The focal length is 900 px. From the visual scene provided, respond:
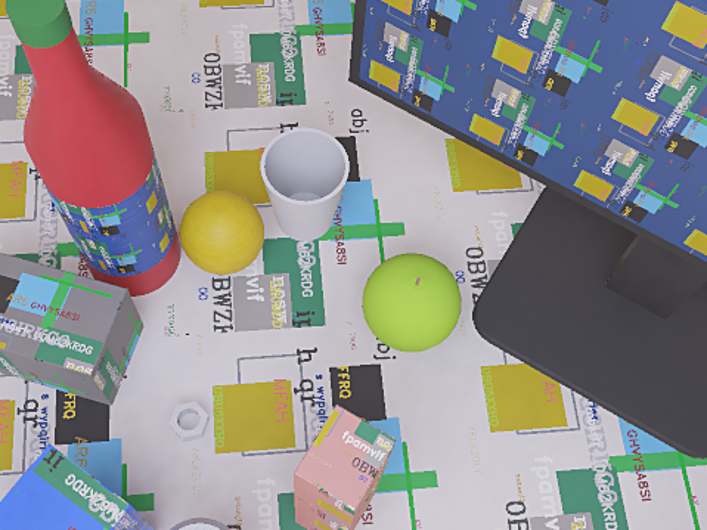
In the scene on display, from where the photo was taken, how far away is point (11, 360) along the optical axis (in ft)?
2.111

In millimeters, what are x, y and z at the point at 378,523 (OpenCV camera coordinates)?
(19, 190, 659)

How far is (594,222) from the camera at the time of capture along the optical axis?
0.763m

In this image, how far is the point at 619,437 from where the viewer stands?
69.6 centimetres

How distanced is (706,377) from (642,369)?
50mm

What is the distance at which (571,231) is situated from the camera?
758mm

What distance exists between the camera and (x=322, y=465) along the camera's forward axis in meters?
0.500

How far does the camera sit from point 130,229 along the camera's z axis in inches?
24.67

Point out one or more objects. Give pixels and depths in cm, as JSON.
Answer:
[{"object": "box", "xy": [340, 476], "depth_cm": 49.8}, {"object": "ball", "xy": [222, 232], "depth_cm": 68.1}, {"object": "cup", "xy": [304, 177], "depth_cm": 75.0}, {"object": "monitor", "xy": [628, 132], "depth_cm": 56.1}]

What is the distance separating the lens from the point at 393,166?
787 mm

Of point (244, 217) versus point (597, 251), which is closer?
point (244, 217)

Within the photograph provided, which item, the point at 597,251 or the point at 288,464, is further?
the point at 597,251

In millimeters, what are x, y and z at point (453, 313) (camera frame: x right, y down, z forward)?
(75, 36, 674)

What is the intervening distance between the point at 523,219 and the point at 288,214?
20.7 cm

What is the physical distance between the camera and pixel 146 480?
663mm

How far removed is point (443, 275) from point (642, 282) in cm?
16.0

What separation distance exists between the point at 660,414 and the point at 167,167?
450mm
